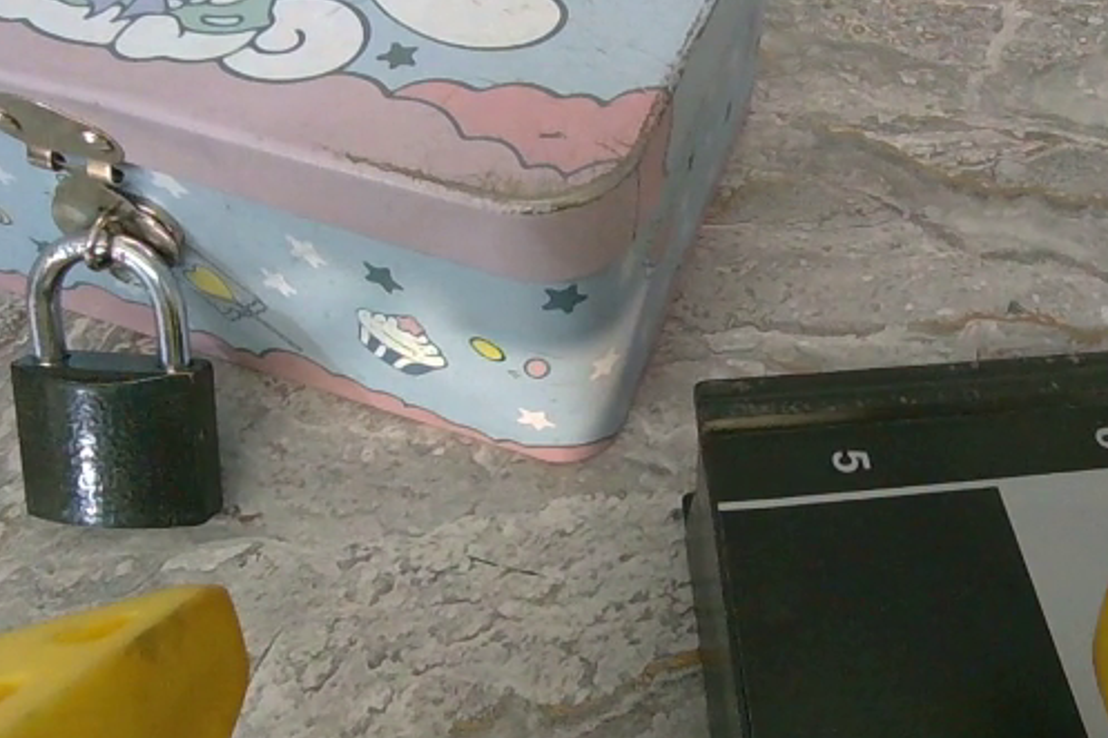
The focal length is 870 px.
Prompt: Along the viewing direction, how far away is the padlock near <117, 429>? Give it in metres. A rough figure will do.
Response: Close to 0.14 metres.

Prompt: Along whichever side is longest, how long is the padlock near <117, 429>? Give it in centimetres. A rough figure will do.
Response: That's around 5 centimetres.

